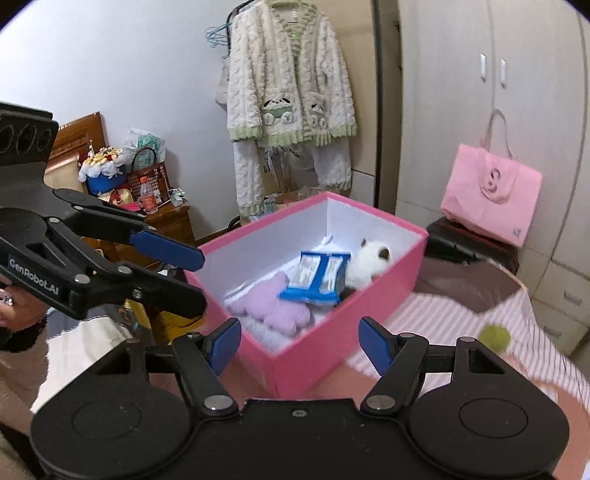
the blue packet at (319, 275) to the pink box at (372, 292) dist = 11.3 cm
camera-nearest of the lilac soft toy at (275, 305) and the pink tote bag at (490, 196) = the lilac soft toy
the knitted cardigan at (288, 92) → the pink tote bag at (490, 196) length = 78.8 cm
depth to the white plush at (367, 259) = 38.7 cm
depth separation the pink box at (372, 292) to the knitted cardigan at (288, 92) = 59.6 cm
